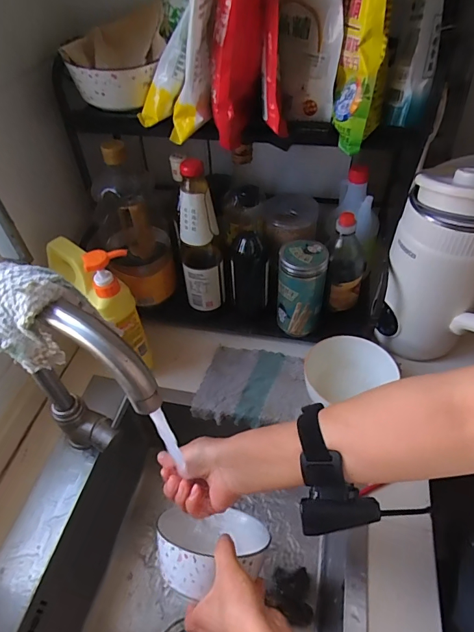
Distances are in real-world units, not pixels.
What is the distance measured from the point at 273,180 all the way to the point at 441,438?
55.5 centimetres

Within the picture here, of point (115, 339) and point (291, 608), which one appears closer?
point (115, 339)

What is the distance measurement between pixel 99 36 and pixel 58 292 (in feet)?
1.47

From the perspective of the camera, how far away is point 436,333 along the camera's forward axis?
631 millimetres

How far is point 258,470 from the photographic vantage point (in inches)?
14.95

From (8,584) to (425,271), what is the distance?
0.67 m

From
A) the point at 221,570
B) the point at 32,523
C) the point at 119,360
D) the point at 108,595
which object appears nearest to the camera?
the point at 119,360

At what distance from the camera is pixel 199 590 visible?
0.43 m

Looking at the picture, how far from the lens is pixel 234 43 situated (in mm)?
439

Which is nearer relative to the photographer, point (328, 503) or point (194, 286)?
point (328, 503)

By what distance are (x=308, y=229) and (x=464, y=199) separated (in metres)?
0.22

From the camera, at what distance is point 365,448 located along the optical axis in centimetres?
32.8

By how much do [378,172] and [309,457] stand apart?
546 millimetres

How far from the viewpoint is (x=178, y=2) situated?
1.693 feet

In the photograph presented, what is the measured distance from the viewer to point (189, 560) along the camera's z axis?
0.42 m

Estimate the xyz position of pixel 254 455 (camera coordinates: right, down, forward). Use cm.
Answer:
(1.6, 13.3, 38.4)

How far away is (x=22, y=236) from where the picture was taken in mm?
581

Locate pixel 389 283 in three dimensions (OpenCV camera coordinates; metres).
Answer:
(0.230, -0.048, 0.607)

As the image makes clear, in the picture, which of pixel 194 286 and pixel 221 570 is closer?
pixel 221 570

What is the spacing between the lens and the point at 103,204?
59.1 cm

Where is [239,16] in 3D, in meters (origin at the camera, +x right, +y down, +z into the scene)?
(0.003, -0.314, 0.423)

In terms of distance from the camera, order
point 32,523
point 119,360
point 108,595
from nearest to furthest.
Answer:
point 119,360, point 32,523, point 108,595

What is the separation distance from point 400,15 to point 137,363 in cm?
54.9
